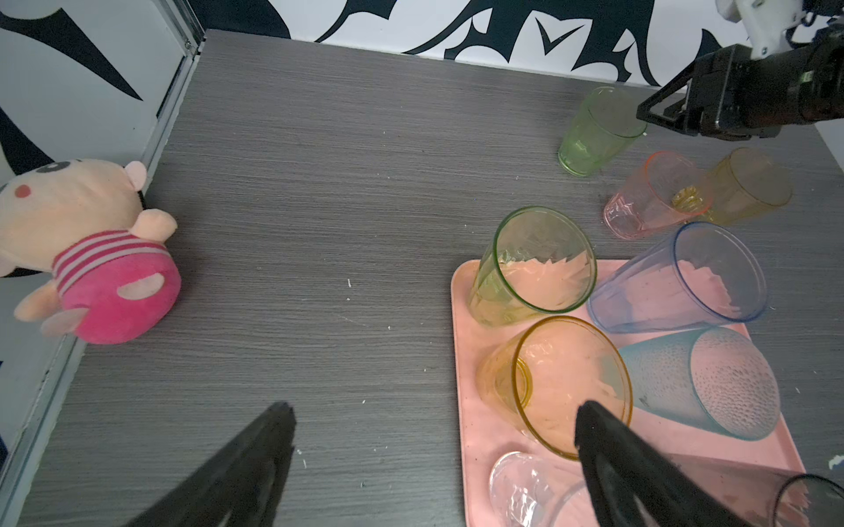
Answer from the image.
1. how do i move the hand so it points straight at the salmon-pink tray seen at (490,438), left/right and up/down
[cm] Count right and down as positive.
6.3, 20.4
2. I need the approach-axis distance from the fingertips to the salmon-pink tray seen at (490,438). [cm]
12.7
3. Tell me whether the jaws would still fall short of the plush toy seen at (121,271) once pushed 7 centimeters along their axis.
yes
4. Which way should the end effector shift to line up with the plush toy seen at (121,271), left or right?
left
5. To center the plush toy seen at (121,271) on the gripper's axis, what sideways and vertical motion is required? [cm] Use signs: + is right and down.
-25.9, 3.7
